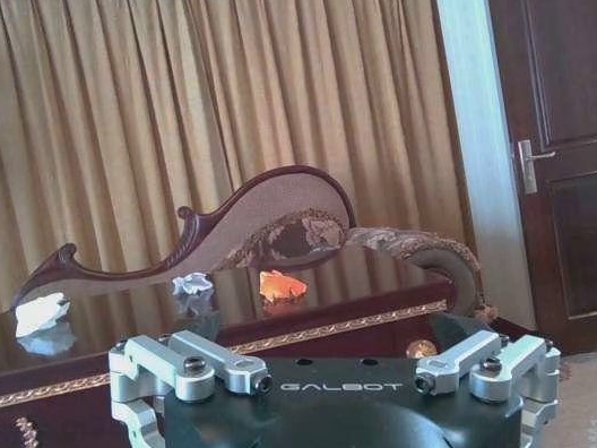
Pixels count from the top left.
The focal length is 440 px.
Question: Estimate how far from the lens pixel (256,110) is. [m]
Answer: 2.723 m

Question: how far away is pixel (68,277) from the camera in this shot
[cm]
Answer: 205.2 cm

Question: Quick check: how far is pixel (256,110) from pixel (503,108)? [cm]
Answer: 142.3 cm

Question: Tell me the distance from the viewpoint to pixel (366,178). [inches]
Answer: 110.7 in

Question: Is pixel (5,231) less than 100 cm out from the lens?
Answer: No

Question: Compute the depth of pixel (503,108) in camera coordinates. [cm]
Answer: 193.9 cm

